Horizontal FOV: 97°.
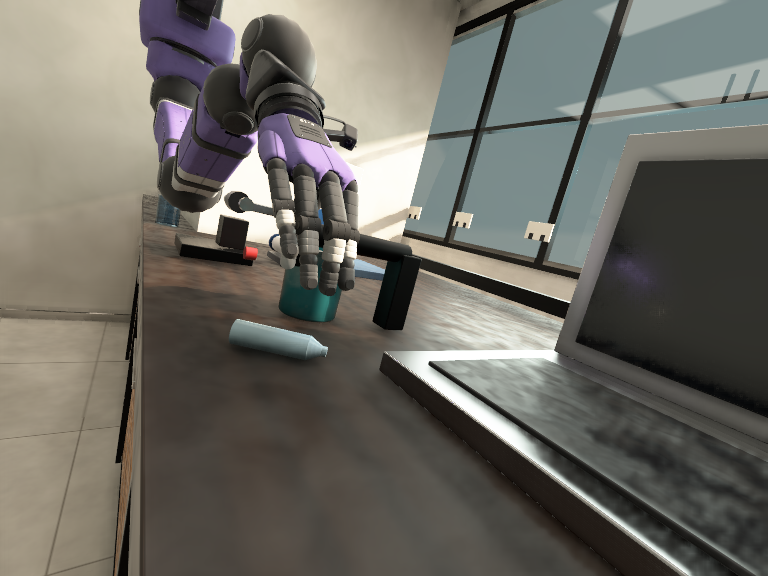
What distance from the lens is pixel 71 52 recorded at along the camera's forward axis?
1.861m

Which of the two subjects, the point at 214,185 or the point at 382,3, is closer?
the point at 214,185

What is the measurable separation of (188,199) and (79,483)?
3.768 feet

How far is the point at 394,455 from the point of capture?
0.726 feet

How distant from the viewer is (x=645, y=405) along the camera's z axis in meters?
0.370

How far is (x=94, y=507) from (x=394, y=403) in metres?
1.289

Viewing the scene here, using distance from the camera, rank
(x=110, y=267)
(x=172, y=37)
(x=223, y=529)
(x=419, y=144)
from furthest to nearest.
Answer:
(x=419, y=144)
(x=110, y=267)
(x=172, y=37)
(x=223, y=529)

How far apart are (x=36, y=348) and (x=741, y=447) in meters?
2.586

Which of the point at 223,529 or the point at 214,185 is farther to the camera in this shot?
the point at 214,185

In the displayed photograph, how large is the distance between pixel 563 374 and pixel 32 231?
276.5cm

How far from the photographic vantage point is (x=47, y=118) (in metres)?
1.877

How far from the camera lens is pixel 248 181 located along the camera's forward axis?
1045 millimetres

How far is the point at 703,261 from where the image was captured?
0.407 metres

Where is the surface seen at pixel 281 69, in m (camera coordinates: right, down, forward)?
(-0.093, -0.199, 0.309)

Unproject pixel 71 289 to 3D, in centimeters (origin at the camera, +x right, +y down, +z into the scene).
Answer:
(-195.8, 0.9, 213.0)

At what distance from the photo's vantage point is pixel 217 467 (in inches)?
6.92

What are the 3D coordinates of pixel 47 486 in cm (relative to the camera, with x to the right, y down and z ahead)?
(-104.9, 61.9, 105.9)

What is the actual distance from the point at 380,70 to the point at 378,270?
99.91 inches

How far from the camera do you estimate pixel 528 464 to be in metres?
0.216

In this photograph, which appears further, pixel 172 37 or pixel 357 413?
pixel 172 37

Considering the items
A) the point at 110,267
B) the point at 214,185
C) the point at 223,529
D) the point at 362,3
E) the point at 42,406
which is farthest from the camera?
the point at 362,3

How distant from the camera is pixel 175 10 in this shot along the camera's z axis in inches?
27.71

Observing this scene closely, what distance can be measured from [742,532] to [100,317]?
2905 mm
